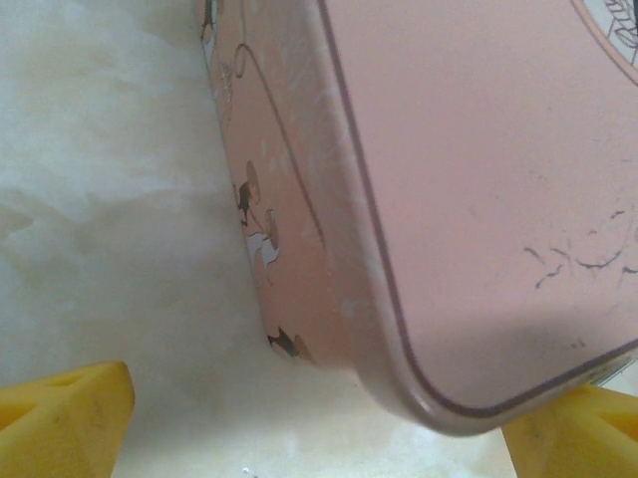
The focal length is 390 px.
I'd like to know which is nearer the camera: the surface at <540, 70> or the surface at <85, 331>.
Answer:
The nearer to the camera, of the surface at <540, 70> and the surface at <85, 331>, is the surface at <540, 70>.
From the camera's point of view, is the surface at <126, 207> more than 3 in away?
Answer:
Yep
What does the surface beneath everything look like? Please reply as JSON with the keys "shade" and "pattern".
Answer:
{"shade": "pale cream", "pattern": "marbled"}
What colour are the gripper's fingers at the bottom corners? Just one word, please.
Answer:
Yellow
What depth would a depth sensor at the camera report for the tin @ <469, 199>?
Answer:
The camera is separated from the tin @ <469, 199> by 2.6 in.
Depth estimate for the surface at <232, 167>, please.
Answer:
The surface at <232, 167> has a depth from the camera of 5.2 in.
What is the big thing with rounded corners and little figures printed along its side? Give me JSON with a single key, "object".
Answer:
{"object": "tin box"}
